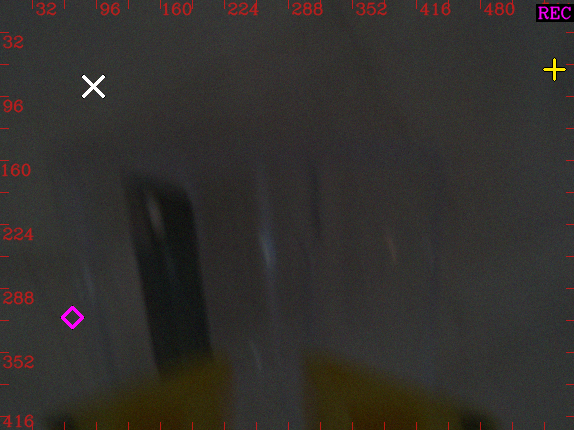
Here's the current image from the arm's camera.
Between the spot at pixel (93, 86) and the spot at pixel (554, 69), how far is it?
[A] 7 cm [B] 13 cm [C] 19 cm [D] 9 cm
[C] 19 cm
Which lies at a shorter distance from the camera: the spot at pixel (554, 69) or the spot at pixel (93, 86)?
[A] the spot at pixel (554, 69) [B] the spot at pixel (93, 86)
[B] the spot at pixel (93, 86)
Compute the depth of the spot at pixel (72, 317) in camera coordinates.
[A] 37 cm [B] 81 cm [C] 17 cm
[C] 17 cm
